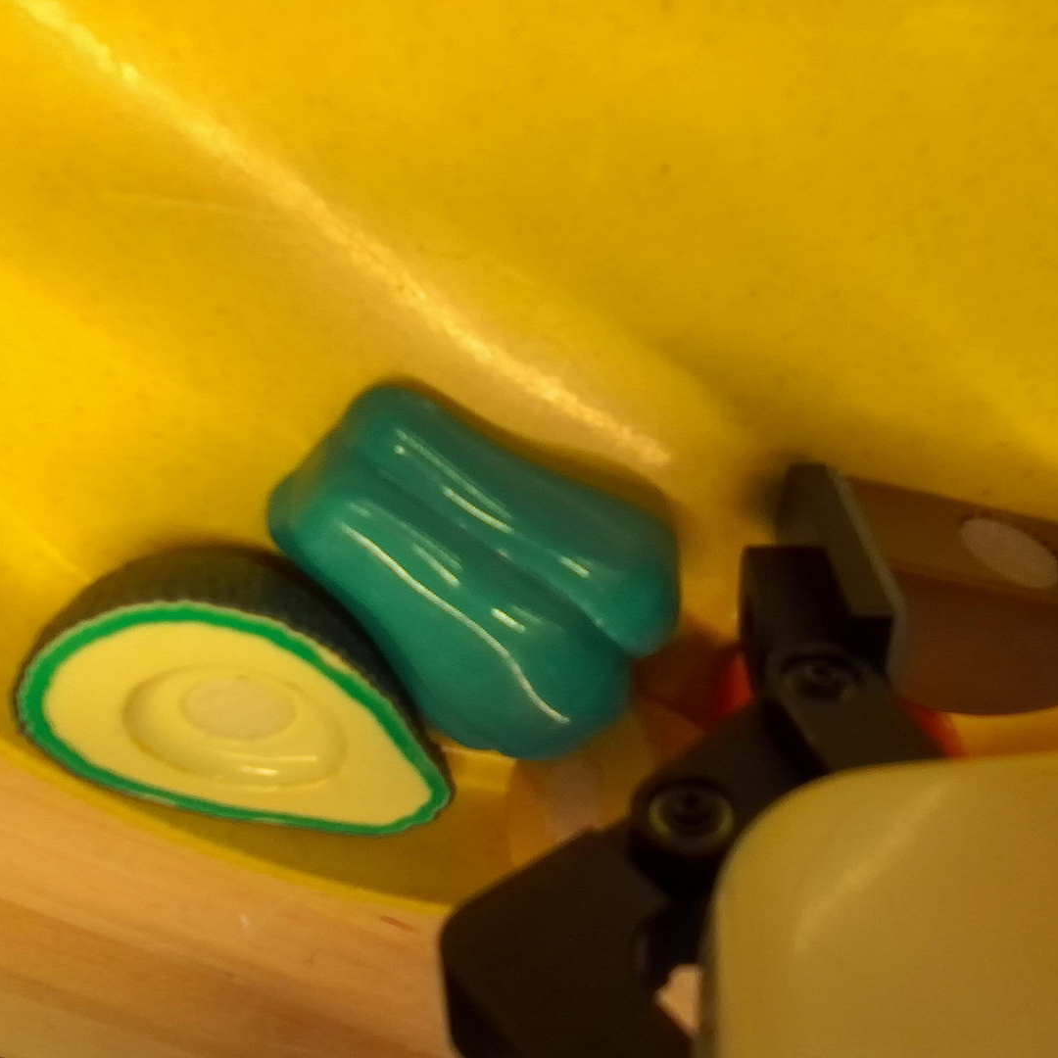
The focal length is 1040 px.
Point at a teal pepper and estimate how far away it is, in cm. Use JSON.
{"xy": [476, 570], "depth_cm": 13.9}
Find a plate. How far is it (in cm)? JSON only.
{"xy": [830, 197], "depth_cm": 12.9}
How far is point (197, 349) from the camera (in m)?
0.139
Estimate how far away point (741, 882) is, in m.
0.074
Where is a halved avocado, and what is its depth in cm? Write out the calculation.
Pixel: (239, 715)
Opposite edges: (38, 643), (412, 717)
Span in the image = sqrt((412 - 38)^2 + (717 - 643)^2) = 381 px
Actual span: about 5.0 cm
Distance = focal length * actual span / span in the image = 1040 * 5.0 / 381 = 13.6 cm
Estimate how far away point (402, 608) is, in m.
0.140
